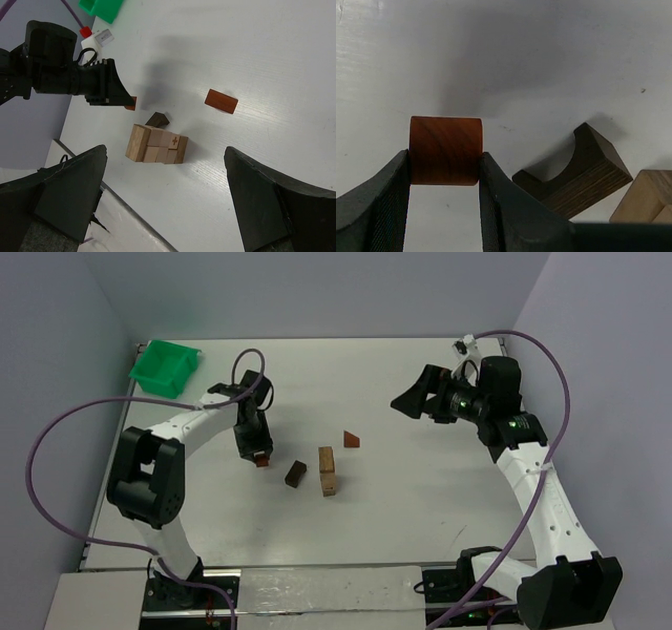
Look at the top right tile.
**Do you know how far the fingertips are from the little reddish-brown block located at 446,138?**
I'd put it at 1.4 cm.

